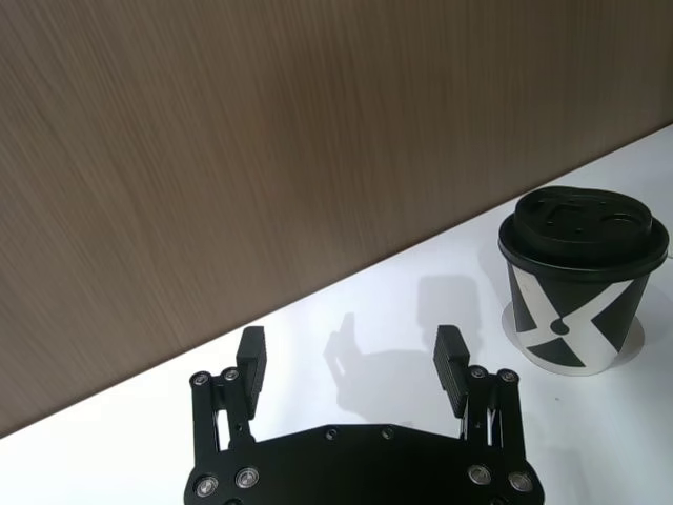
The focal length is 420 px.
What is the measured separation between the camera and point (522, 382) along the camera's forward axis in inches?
10.63

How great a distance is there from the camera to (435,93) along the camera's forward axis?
15.86 inches

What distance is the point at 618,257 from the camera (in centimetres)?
21.1

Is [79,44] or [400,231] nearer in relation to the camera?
[79,44]

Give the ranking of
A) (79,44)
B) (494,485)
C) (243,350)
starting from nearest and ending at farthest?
1. (494,485)
2. (243,350)
3. (79,44)

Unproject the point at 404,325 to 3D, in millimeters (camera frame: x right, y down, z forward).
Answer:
(57, 58, 343)

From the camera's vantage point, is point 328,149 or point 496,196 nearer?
point 328,149

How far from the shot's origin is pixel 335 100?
0.359 metres

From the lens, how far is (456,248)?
1.360 feet

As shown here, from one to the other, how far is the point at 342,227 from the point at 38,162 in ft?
0.822

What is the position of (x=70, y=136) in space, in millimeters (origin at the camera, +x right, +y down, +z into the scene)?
(-180, -81, 279)

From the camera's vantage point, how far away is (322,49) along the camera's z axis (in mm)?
336

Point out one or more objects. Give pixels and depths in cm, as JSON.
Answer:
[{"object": "cup", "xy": [582, 278], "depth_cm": 21.5}]

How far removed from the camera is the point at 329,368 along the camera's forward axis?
31.7 cm

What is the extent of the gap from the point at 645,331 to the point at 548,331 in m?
0.094

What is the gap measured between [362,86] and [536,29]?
218 millimetres

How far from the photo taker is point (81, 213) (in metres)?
0.300

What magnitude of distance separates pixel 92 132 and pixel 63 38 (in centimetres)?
5.8
